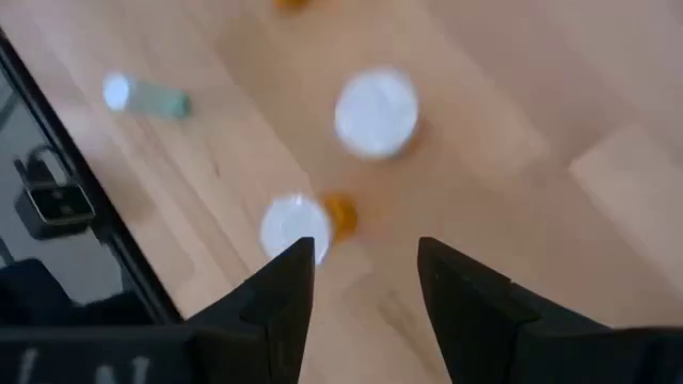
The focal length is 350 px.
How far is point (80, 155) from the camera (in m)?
0.359
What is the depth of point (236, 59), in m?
0.285
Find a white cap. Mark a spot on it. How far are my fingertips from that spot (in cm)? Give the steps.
Where the fingertips would meet: at (371, 249), depth ≈ 10.9 cm
White cap: at (376, 113), depth ≈ 18.0 cm
Forward = object depth - fingertip depth = 18.0 - 10.9 = 7.1 cm
Right of the fingertips ≈ 0.9 cm
Down from the fingertips ≈ -5.9 cm
Total distance = sqrt(forward^2 + right^2 + down^2) = sqrt(7.1^2 + 0.9^2 + (-5.9)^2) = 9.3 cm
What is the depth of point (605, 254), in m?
0.206
